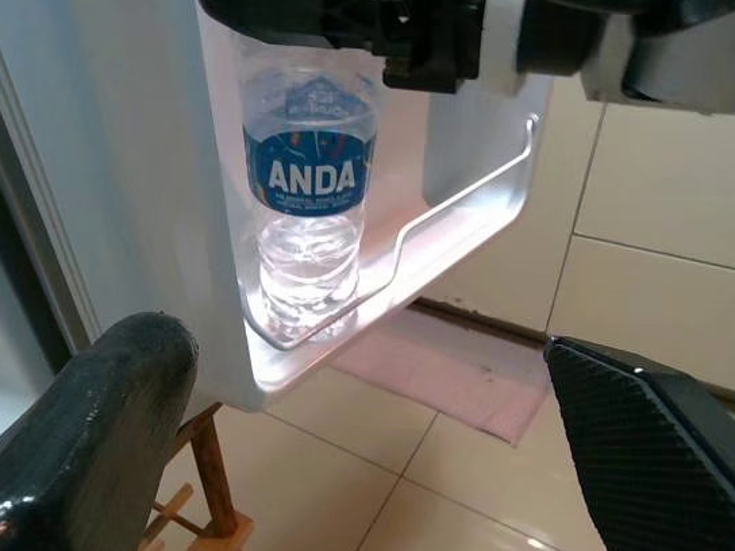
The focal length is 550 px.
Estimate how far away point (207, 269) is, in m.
0.233
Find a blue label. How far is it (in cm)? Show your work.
Location: (311, 173)
Edges: (249, 174), (368, 174)
Apparent size = 368 - 249 = 119 px
Real size ≈ 5.9 cm
Depth = focal length × real size / apparent size = 550 × 5.9 / 119 = 27.3 cm
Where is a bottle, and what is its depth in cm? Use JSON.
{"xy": [308, 107], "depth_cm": 24.1}
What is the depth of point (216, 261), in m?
0.228
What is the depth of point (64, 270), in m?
0.256
